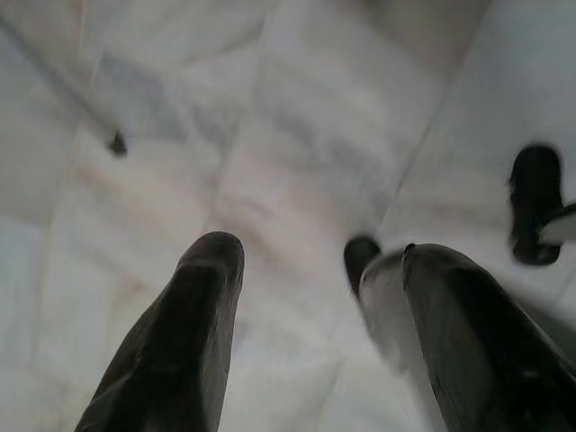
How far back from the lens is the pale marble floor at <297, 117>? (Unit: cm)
60.7
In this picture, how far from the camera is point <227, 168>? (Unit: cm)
62.6
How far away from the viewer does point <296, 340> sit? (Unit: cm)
65.0
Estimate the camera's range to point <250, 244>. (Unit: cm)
63.8
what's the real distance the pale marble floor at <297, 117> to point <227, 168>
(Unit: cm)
14.6
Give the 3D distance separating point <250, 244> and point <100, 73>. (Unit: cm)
38.8
